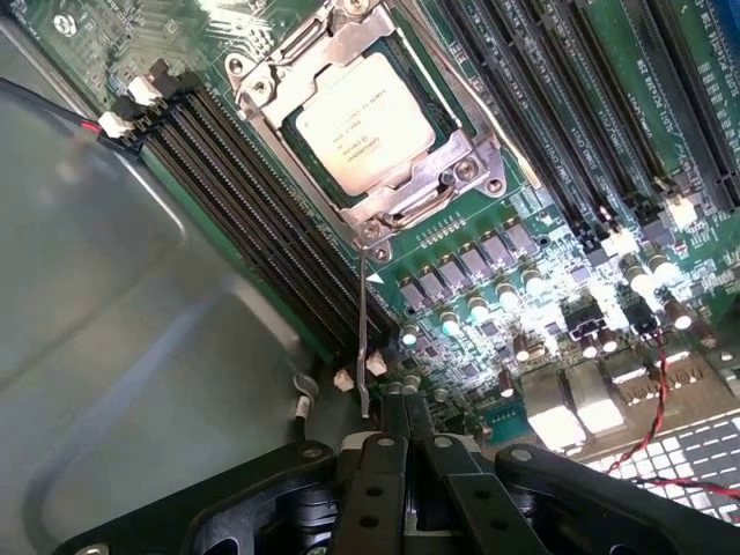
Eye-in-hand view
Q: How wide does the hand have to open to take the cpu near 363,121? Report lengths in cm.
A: Roughly 4.3 centimetres
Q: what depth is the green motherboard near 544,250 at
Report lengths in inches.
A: Roughly 7.5 inches
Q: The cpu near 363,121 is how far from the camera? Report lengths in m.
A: Roughly 0.170 metres
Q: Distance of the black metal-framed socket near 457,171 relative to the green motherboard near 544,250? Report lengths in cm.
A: Roughly 5.2 centimetres
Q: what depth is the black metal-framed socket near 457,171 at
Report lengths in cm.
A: Roughly 17.5 centimetres
